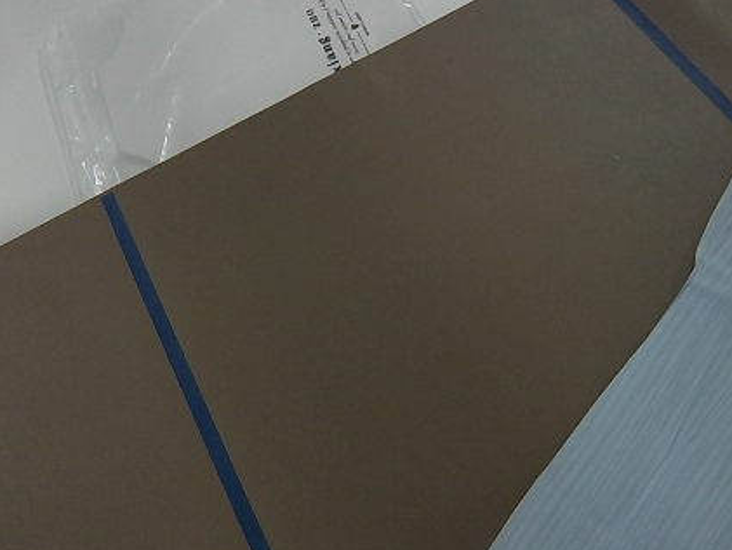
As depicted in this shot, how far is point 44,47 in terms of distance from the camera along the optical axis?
31.82 inches

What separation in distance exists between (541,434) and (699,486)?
0.090 metres

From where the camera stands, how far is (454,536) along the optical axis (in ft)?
1.483

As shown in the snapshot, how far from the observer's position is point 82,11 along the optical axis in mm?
822

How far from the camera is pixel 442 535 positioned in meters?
0.454

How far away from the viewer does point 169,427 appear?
0.509m

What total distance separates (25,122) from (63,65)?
7.0 cm

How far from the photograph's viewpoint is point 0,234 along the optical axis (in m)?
0.719

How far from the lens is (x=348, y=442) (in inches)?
19.13

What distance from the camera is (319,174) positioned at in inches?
22.44

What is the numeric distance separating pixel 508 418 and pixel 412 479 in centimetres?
6.6

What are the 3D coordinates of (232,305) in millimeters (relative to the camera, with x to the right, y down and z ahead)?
(-87, 20, 538)

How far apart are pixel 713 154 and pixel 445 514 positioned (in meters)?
0.292

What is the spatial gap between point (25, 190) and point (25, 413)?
27.6 centimetres

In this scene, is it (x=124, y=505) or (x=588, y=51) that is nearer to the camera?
(x=124, y=505)

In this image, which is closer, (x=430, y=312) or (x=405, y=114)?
(x=430, y=312)

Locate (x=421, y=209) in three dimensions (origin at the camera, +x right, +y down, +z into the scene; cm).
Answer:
(3.8, -4.4, 54.4)

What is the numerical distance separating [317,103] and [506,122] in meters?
0.141

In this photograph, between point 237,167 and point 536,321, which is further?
point 237,167

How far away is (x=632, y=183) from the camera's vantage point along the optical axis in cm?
52.5

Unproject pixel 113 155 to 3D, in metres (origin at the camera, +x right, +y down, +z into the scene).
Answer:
(-0.225, -0.107, 0.735)

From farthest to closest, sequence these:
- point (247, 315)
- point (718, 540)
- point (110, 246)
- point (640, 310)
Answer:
point (110, 246) > point (247, 315) > point (640, 310) > point (718, 540)

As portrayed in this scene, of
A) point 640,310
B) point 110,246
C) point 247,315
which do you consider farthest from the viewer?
point 110,246
